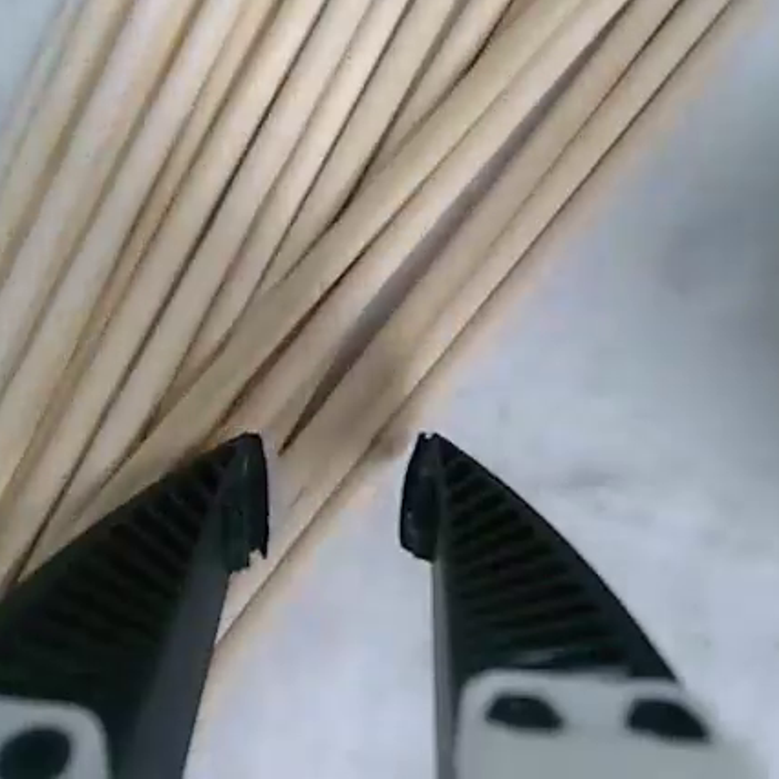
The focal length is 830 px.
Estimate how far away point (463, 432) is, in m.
0.153
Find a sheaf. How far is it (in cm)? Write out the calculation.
Location: (271, 231)
Edge pixels: (25, 88), (419, 406)
Apparent size = sqrt((419 - 25)^2 + (406 - 88)^2) = 506 px
Physical size: about 9.1 cm
Depth = focal length * physical size / apparent size = 830 * 9.1 / 506 = 14.9 cm
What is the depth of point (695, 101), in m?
0.141
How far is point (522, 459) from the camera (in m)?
0.152
